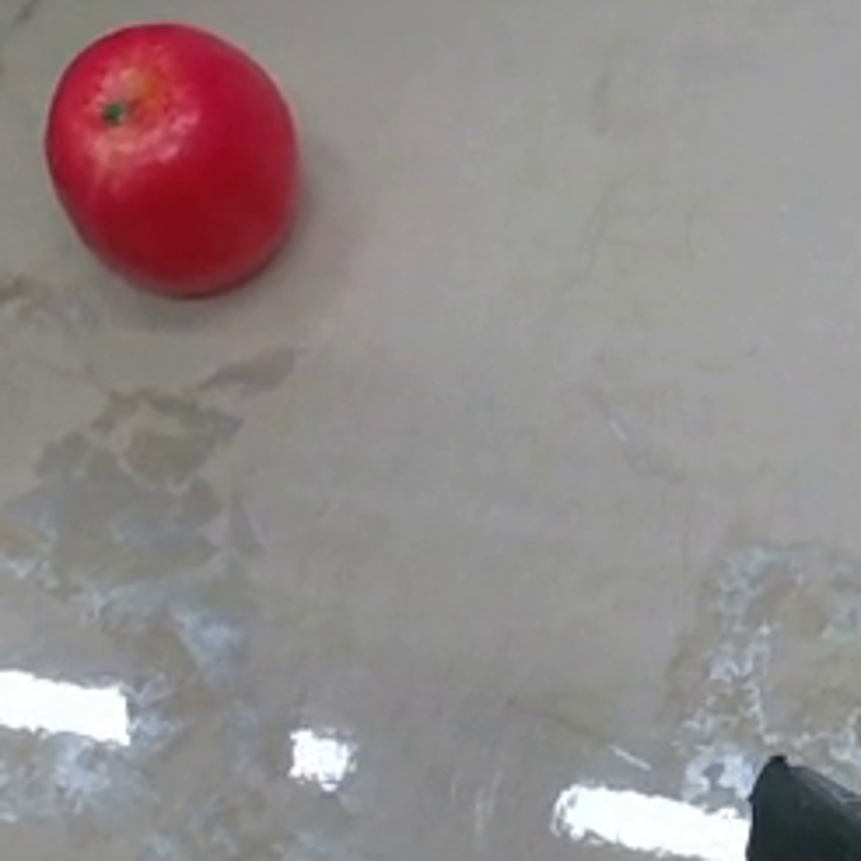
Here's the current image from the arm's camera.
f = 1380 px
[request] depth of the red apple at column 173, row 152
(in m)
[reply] 0.397
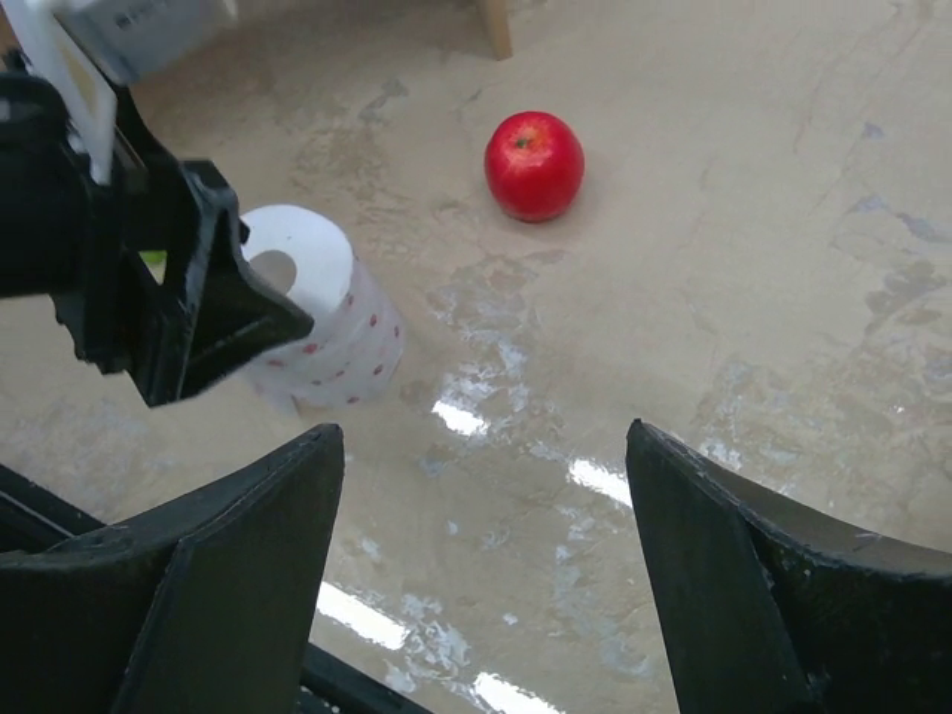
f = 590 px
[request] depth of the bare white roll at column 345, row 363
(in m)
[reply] 0.395
